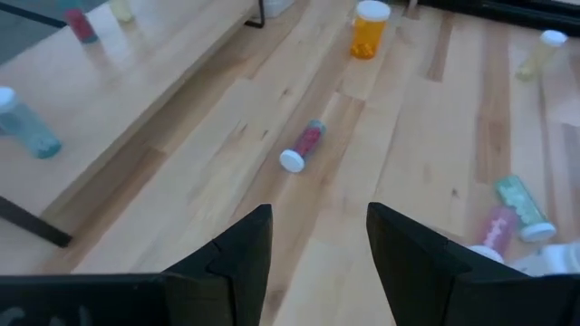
Suppose the left side of the image were blacked out. Would the part of the shelf board located at [136, 81] be hidden?

yes

With the camera held level facing north, which way from centre lies the shelf board located at [136, 81], east or west?

west

